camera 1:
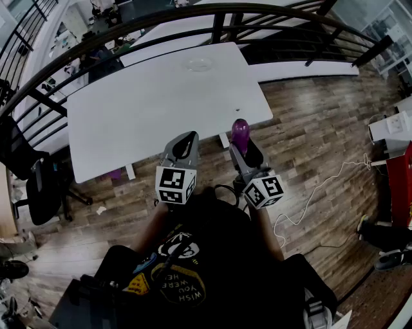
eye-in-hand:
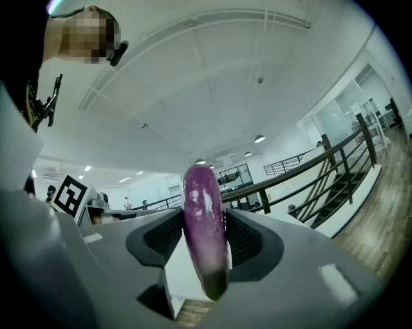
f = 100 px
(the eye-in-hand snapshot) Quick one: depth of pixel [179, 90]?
2.32 metres.
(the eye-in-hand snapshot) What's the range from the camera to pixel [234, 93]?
2.98 metres.
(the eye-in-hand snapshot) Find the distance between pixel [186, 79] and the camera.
2.11 metres.
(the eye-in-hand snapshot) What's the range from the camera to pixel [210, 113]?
3.55 metres.
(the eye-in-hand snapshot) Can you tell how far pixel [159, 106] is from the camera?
2.49 metres.
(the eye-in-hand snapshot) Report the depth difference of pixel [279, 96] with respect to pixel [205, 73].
1.05 metres.
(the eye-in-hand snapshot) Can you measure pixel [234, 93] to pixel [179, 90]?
1.93 metres.
